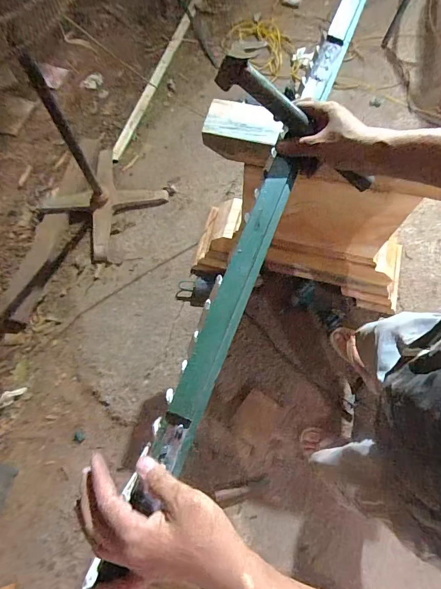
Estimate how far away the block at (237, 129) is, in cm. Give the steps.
Edge pixels: (204, 121), (277, 141)
True size ≈ 19.0 cm
Size in the image = √((277 − 204)² + (141 − 121)²) = 76 px
Focal length ≈ 360 px
Distance from the camera = focal length × true size / size in the image = 360 × 19.0 / 76 = 90.0 cm
